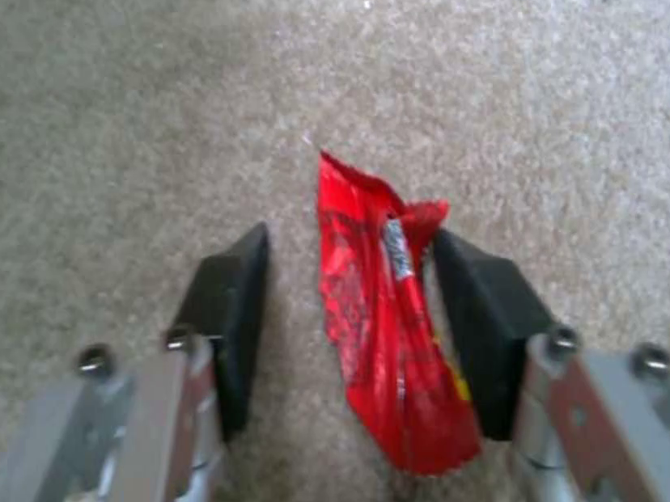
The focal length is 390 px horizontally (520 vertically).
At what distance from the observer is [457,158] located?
0.508ft

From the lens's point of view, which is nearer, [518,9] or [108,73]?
[108,73]

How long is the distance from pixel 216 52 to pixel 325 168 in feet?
0.211

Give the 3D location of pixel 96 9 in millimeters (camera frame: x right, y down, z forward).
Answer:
(-102, -78, 162)

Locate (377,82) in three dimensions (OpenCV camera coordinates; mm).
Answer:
(17, -52, 163)

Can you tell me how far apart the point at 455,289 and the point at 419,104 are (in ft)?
0.234

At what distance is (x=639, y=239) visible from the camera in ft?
0.504

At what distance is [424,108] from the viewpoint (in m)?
0.161

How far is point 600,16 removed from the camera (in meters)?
0.204

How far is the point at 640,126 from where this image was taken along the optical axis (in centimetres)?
17.5

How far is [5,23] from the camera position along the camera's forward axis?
151 millimetres

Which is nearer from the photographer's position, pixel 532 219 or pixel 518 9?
pixel 532 219

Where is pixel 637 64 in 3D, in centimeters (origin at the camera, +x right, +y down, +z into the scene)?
(14.5, -6.7, 19.2)

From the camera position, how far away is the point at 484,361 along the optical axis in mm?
97

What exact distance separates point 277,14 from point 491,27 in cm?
9.9

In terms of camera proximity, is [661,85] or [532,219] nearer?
[532,219]

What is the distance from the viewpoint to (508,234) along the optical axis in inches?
5.76

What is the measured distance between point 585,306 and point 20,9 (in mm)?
235

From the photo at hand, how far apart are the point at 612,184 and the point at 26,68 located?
0.233 m

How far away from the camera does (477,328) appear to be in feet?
0.328

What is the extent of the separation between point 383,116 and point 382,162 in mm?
17
